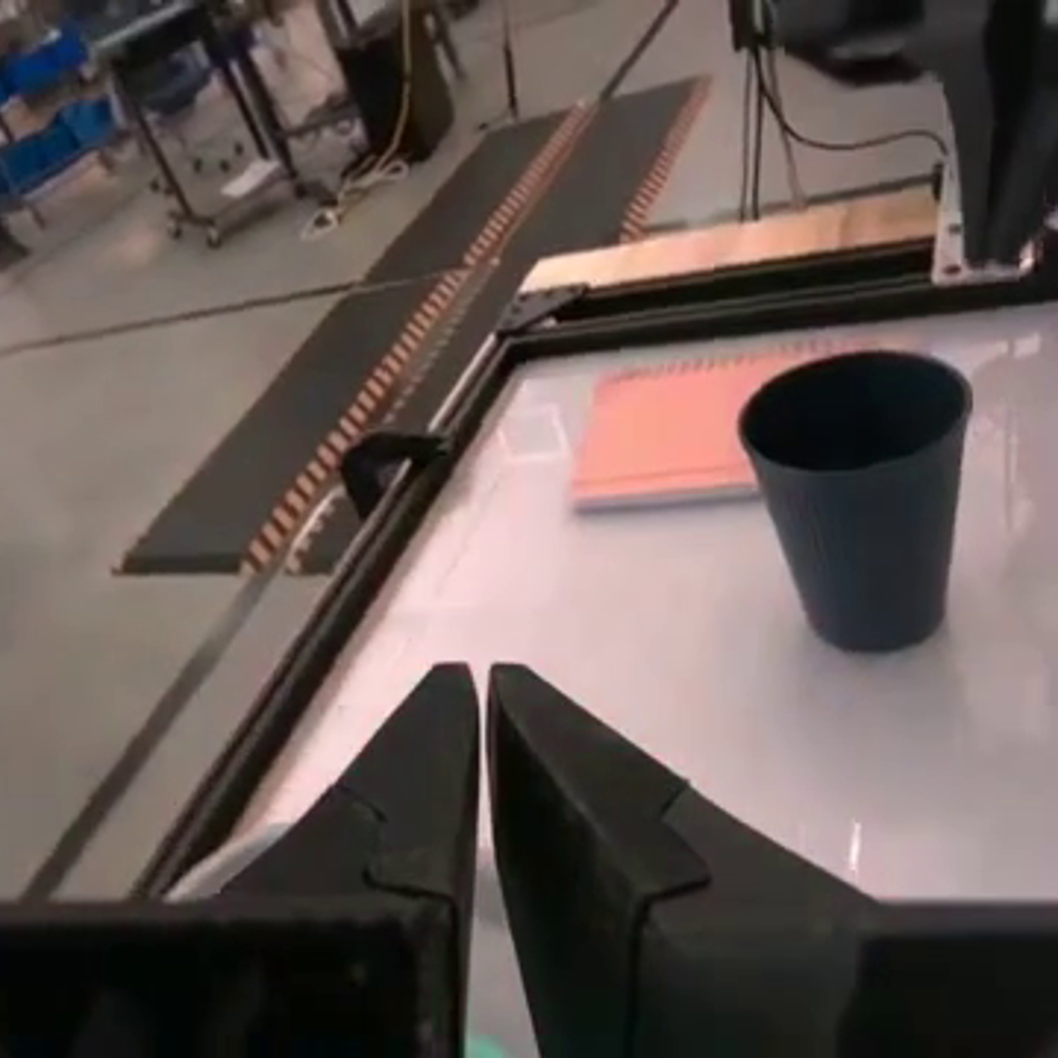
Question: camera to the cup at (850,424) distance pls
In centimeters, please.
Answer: 39.6cm.

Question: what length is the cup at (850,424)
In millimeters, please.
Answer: 120mm.

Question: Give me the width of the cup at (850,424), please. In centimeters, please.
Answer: 7.3cm.

